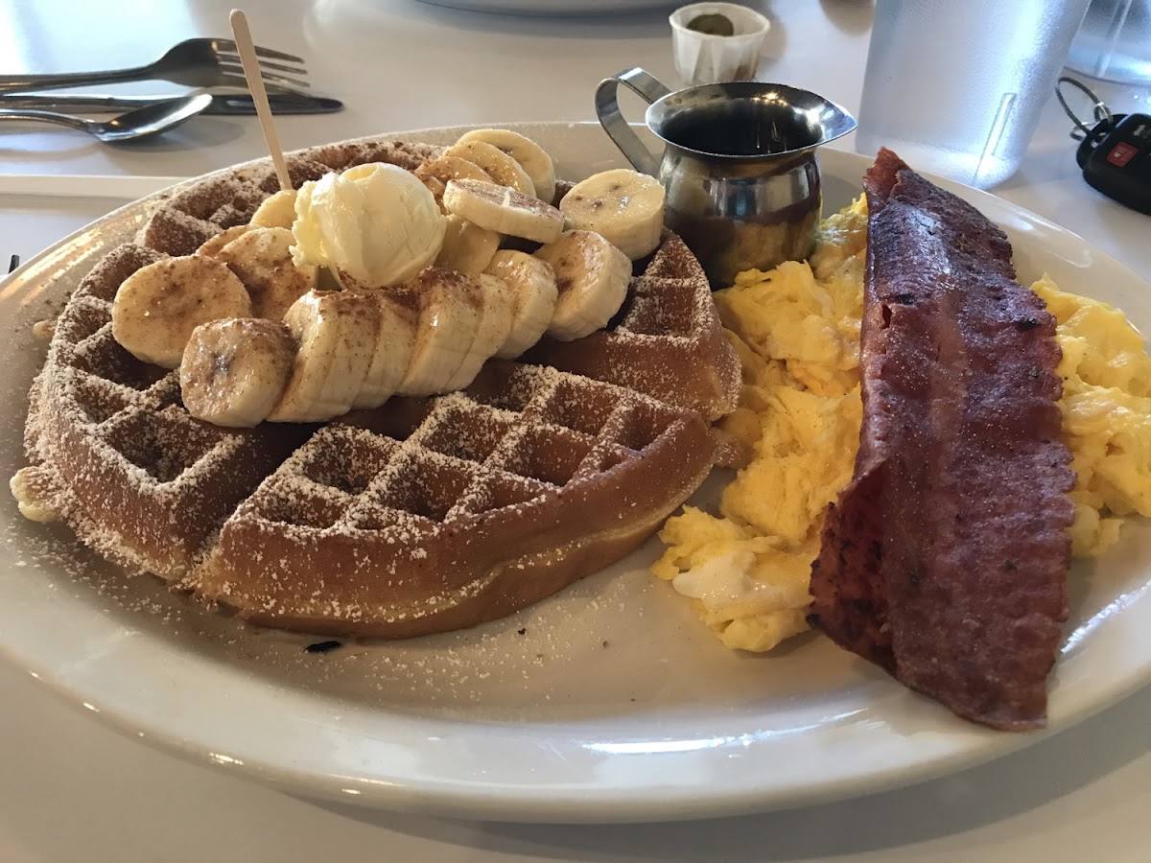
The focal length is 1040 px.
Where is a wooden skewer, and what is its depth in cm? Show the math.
Location: (258, 94)
Edges: (235, 10), (286, 189)
Size in the image = √((286 − 235)² + (189 − 10)²) = 186 px
Actual size ≈ 5.5 cm
Distance = focal length × actual size / size in the image = 1040 × 5.5 / 186 = 30.8 cm
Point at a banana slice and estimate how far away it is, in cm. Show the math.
Location: (174, 305)
Edges: (111, 334), (235, 276)
Size in the image = √((235 − 111)² + (334 − 276)²) = 137 px
Actual size ≈ 3.8 cm
Distance = focal length × actual size / size in the image = 1040 × 3.8 / 137 = 28.8 cm
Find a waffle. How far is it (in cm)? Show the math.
Location: (369, 470)
Edges: (30, 453), (715, 458)
Size in the image = √((715 − 30)² + (458 − 453)²) = 685 px
Actual size ≈ 18.0 cm
Distance = focal length × actual size / size in the image = 1040 × 18.0 / 685 = 27.3 cm
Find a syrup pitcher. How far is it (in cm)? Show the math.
Location: (731, 165)
Edges: (604, 80), (816, 224)
Size in the image = √((816 − 604)² + (224 − 80)²) = 256 px
Actual size ≈ 8.5 cm
Distance = focal length × actual size / size in the image = 1040 × 8.5 / 256 = 34.5 cm
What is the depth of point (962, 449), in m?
0.266
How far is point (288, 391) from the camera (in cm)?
27.1
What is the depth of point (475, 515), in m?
0.256
